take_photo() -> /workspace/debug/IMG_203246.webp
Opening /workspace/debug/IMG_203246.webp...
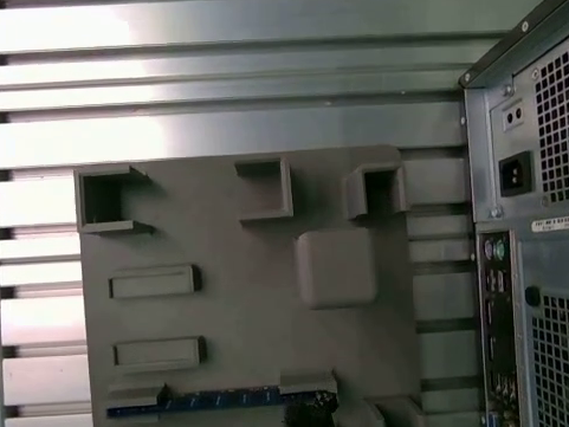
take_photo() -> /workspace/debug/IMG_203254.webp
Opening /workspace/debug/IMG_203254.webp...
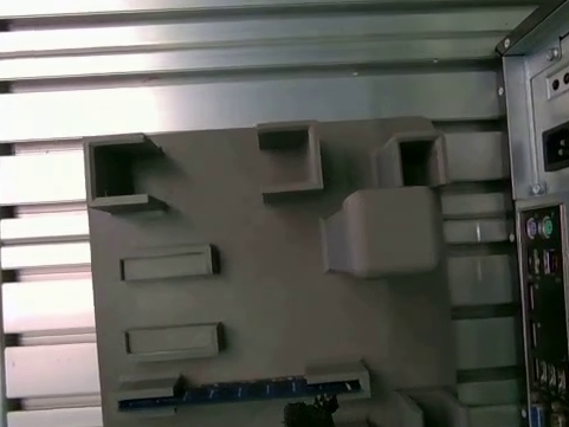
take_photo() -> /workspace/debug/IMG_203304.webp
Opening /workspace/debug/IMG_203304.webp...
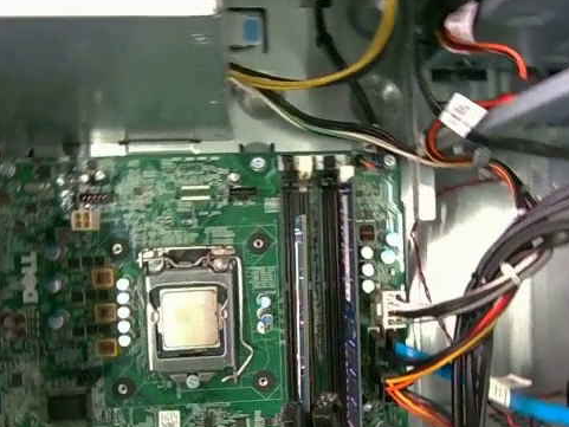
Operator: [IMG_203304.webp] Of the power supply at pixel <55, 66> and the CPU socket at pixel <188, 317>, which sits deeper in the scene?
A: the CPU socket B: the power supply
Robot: A
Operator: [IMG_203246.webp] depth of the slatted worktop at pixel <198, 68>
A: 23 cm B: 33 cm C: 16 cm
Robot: B
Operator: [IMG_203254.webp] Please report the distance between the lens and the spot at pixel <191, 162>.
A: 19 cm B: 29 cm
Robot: B
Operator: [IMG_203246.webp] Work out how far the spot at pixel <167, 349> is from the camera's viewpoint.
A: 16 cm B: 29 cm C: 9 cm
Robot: B
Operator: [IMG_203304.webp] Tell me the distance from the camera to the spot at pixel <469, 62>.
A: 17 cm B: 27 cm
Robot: B
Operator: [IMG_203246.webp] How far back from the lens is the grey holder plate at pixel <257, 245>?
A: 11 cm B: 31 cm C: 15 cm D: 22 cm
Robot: B
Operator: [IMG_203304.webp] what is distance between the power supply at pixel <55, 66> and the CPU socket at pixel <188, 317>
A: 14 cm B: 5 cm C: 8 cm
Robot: A
